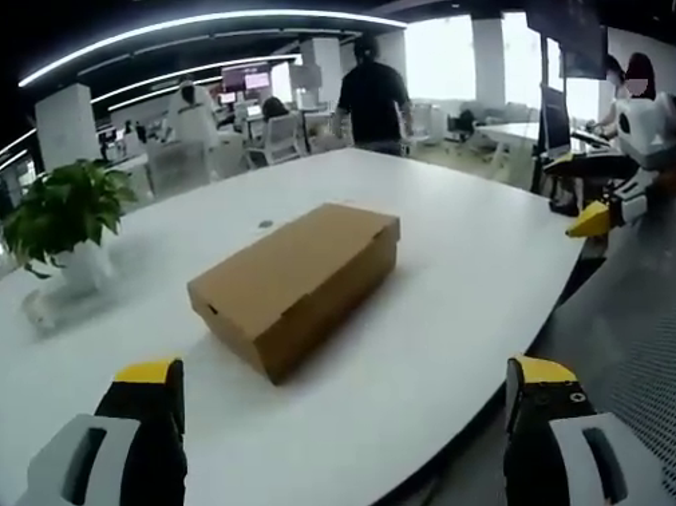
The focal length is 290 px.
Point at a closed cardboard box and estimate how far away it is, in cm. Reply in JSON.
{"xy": [292, 285], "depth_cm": 32.3}
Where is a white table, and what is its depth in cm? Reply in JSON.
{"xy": [437, 333], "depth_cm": 34.8}
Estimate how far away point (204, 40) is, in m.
4.074
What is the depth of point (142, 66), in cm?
400.4
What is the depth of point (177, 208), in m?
0.890
